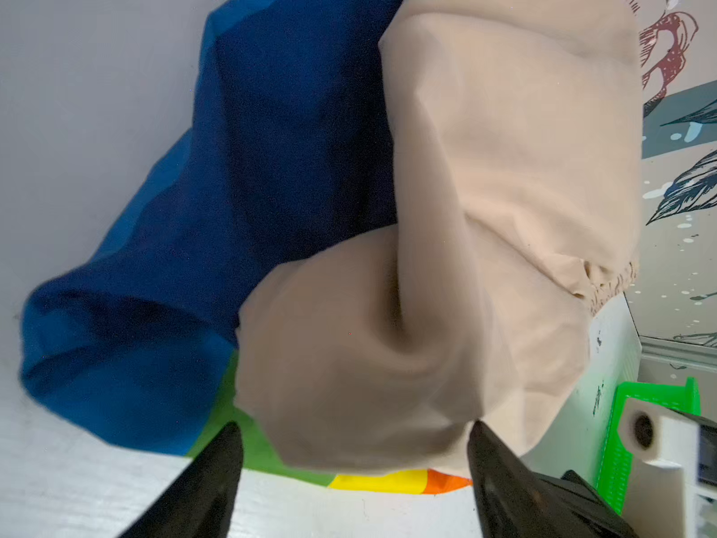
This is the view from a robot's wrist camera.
the spot at pixel [581, 454] depth (from camera): 47 cm.
depth to the spot at pixel [706, 444]: 18 cm.
estimated depth of the spot at pixel [63, 507]: 11 cm.
camera-to-spot at pixel [654, 171] distance: 44 cm.
deeper of the spot at pixel [534, 215] and the spot at pixel [331, 503]: The spot at pixel [331, 503].
the spot at pixel [620, 54] range from camera: 14 cm.
measured distance the spot at pixel [581, 454] to the spot at pixel [620, 54]: 53 cm.
